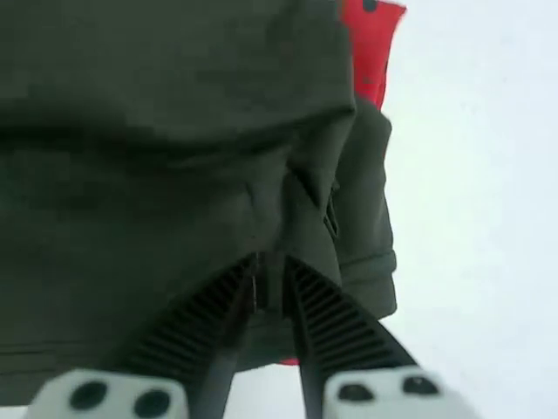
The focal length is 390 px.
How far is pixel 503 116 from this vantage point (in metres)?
0.220

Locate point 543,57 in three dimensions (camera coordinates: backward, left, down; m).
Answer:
(-0.216, -0.141, -0.084)

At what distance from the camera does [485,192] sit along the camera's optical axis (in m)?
0.227

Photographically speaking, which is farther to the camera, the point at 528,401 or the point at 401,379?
the point at 528,401

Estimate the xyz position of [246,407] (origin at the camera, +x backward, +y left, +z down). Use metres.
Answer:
(-0.245, 0.025, 0.122)

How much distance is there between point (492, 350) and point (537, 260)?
0.062 m

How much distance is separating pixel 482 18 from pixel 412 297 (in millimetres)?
159

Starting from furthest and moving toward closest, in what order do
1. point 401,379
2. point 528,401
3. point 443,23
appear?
point 528,401 → point 443,23 → point 401,379

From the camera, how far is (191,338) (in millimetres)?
92

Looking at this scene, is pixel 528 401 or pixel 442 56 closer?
pixel 442 56

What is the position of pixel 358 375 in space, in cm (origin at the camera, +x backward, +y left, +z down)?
(-7.6, -1.4, 3.2)

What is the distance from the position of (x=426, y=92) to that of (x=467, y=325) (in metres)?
0.142

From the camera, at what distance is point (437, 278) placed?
23.5 centimetres

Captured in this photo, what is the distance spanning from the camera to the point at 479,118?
219 mm

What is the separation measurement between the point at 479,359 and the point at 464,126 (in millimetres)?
145

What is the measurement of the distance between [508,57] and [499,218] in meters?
0.090

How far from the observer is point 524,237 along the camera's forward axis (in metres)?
0.234

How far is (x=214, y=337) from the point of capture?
0.093 m

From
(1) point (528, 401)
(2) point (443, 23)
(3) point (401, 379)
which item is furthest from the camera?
(1) point (528, 401)

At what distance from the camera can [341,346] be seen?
9.0cm

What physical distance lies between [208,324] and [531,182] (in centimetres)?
21.1

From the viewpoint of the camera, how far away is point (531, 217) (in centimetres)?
23.1

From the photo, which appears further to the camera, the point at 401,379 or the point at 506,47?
the point at 506,47
